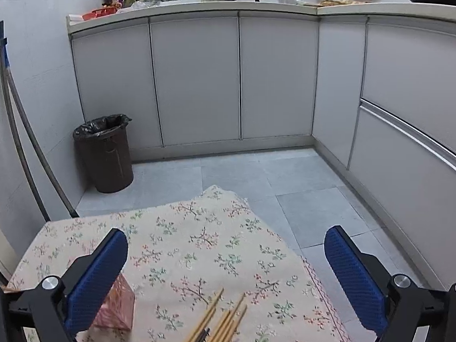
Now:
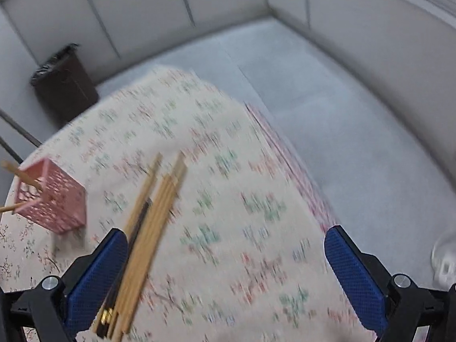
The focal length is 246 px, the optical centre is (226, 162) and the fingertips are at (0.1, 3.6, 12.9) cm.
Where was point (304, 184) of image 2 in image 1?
[344, 336]
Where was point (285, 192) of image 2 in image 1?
out of view
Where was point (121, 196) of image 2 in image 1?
[176, 316]
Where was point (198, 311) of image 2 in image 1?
out of view
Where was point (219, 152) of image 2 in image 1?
[278, 300]
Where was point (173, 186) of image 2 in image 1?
[233, 322]
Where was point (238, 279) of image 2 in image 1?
out of view
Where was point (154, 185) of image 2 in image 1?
[213, 316]
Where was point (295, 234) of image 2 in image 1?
out of view
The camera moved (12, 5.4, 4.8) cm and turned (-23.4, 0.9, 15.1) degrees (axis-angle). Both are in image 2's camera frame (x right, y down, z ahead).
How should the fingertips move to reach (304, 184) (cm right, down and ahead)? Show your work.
Match in image 1: (344, 336)
Lens distortion: too large to triangulate
Estimated depth ≈ 29.3 cm
Right of the camera ≈ 9.6 cm
Down from the camera ≈ 2.7 cm
Offset = (right, down, depth) - fingertips = (9.6, 2.7, 29.3) - (0.1, 3.6, 12.9) = (9.5, -0.9, 16.4) cm
Would closing now pinch that exact spot? no
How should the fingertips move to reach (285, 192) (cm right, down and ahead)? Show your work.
Match in image 1: out of view, so can't triangulate
Estimated depth ≈ 28.0 cm
Right of the camera = (x - centre x) · depth / focal length = (285 - 226) · 28.0 / 246 = 6.7 cm
Down from the camera = (y - centre y) · depth / focal length = (192 - 162) · 28.0 / 246 = 3.4 cm
Offset = (right, down, depth) - fingertips = (6.7, 3.4, 28.0) - (0.1, 3.6, 12.9) = (6.6, -0.2, 15.1) cm
Would closing now pinch that exact spot? no
